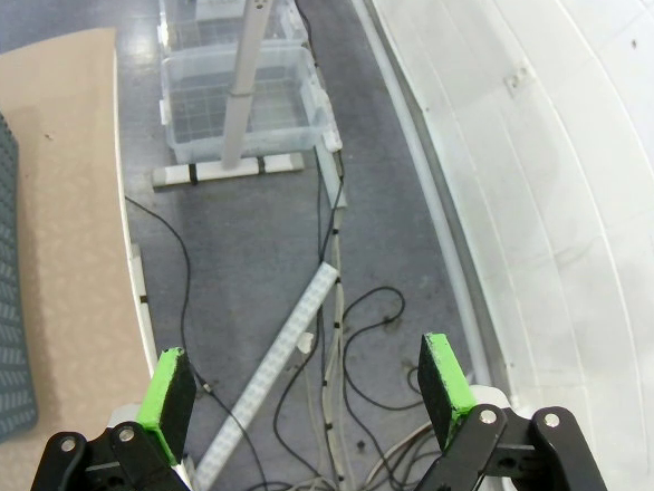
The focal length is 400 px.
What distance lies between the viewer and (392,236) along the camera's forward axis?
138.5 cm

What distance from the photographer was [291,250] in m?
1.270

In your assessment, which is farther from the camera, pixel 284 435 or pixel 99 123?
pixel 284 435

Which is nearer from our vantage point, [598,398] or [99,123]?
[99,123]

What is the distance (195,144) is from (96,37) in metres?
0.839

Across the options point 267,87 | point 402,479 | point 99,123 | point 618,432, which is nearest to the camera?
point 99,123

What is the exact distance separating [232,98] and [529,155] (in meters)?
0.827

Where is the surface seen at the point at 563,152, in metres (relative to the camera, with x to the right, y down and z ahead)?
(0.627, -0.249, 0.935)

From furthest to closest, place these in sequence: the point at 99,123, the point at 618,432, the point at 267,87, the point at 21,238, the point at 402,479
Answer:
the point at 267,87
the point at 402,479
the point at 618,432
the point at 99,123
the point at 21,238

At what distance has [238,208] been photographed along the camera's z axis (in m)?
1.266

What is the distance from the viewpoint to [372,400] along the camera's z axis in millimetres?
1199

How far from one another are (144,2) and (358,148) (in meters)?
1.148

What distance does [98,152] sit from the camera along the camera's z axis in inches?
13.00

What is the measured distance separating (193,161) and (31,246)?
3.333 ft

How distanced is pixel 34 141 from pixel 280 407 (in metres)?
1.000

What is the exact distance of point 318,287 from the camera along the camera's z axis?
1235 millimetres

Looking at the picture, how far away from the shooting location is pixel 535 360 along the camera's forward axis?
1.148 m

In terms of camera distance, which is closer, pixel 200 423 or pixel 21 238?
pixel 21 238

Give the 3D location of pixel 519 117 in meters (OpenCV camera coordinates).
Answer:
(0.563, -0.375, 1.058)

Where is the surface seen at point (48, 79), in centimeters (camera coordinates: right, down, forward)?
(-29.6, -17.7, 33.4)

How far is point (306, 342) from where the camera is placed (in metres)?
1.193

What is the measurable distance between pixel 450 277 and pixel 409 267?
16.9cm

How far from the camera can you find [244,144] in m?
1.252
